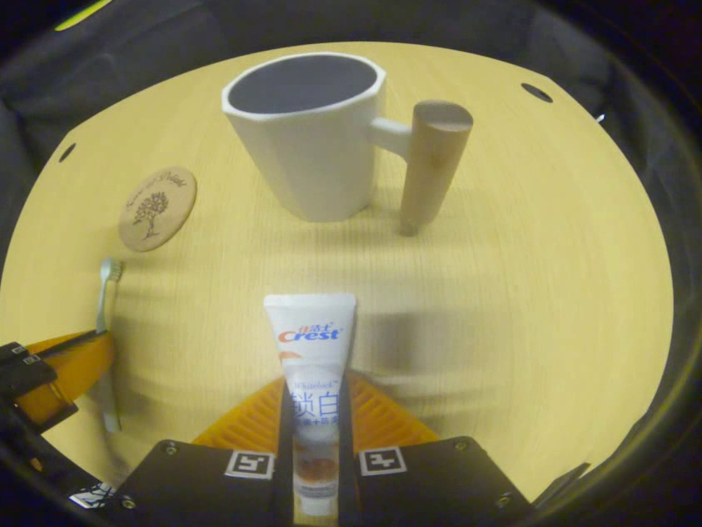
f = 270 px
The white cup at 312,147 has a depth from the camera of 103 mm.
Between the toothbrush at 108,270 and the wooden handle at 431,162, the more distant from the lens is the toothbrush.
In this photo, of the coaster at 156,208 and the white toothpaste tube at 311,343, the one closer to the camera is the white toothpaste tube.
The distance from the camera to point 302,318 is 142 mm.
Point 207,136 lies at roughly 214 mm from the camera.
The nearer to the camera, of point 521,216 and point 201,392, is point 201,392.
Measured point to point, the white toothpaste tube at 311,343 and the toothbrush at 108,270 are 182 mm apart.
